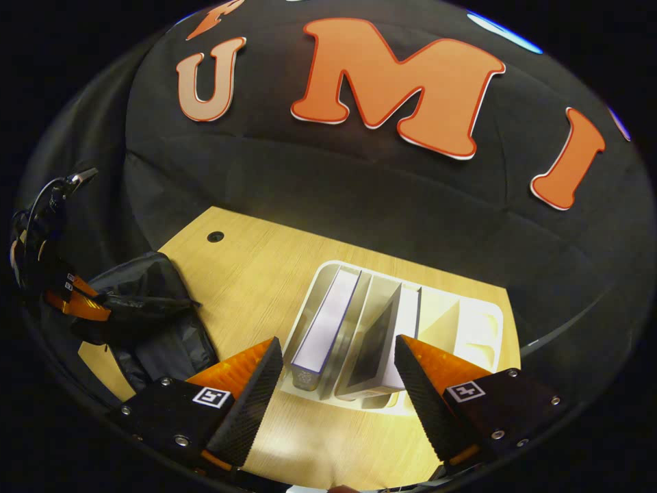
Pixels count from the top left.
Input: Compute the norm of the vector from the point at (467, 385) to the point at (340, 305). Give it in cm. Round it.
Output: ~18 centimetres
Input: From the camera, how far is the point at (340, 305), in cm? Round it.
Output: ~24 centimetres
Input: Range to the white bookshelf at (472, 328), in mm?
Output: ~289 millimetres
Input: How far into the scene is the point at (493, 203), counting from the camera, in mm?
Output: ~372 millimetres
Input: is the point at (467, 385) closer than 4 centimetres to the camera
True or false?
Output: False
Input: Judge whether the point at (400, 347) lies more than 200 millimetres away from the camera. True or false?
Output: False
